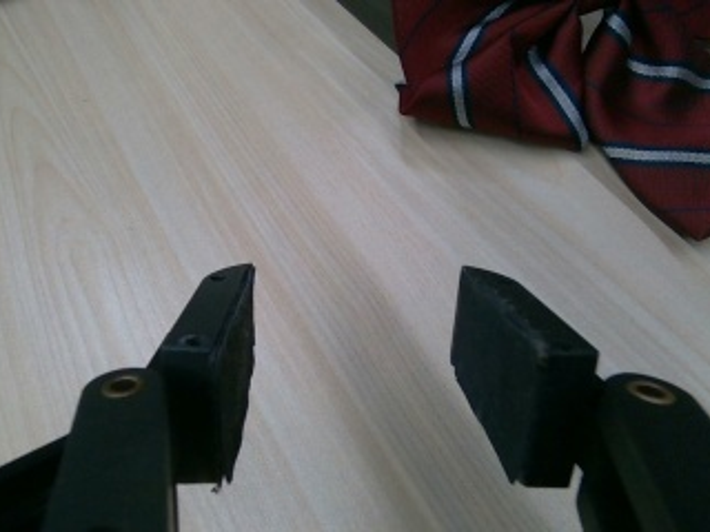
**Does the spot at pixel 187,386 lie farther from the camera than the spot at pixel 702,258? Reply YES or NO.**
NO

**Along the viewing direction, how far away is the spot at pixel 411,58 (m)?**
about 0.173 metres

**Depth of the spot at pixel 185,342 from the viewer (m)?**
about 0.071 metres

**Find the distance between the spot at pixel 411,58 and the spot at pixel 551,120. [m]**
about 0.054 metres

